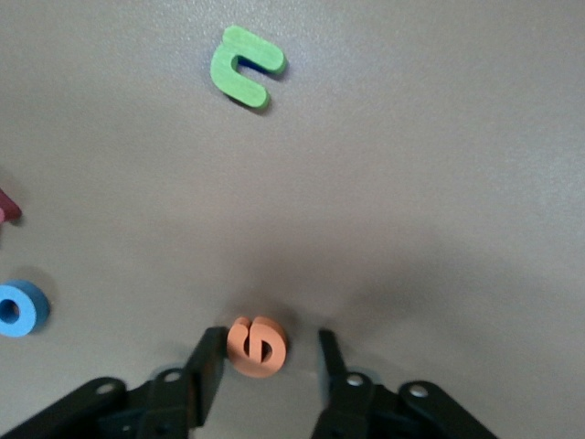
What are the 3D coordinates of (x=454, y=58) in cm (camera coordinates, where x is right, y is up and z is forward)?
(6.0, 6.1, 13.1)

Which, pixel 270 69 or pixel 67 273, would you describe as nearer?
pixel 270 69

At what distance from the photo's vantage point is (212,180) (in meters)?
0.15

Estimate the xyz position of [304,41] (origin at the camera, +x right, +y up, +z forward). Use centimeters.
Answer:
(0.4, 6.8, 13.4)

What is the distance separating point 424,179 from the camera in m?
0.14

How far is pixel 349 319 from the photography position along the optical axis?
0.500ft

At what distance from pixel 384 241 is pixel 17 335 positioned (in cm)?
16.5

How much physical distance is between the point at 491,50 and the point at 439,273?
8.8 centimetres

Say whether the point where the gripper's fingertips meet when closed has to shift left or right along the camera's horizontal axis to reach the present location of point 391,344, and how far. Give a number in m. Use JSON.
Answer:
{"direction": "right", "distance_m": 0.053}

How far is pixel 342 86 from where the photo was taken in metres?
0.14

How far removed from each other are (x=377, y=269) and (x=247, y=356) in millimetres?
66

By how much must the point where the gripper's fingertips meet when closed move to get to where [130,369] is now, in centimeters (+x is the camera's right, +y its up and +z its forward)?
(-6.6, -1.0, 0.0)

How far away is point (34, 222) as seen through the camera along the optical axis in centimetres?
15.4

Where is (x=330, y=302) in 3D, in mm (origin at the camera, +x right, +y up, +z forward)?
(15, -35, 151)

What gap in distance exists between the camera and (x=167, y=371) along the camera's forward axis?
0.12m

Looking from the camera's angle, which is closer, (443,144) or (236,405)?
(443,144)

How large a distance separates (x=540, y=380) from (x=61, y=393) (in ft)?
0.72

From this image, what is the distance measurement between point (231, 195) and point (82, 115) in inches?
2.74

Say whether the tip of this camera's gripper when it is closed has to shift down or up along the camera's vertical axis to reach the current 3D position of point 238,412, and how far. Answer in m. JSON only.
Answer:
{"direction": "down", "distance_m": 0.030}

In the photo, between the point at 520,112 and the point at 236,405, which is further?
the point at 236,405

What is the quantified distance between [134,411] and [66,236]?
88 mm

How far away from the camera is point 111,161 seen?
0.483 ft

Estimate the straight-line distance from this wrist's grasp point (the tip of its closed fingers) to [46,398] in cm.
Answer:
11.3

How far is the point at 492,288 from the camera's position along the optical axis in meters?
0.14

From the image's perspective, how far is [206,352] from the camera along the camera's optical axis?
0.444 ft
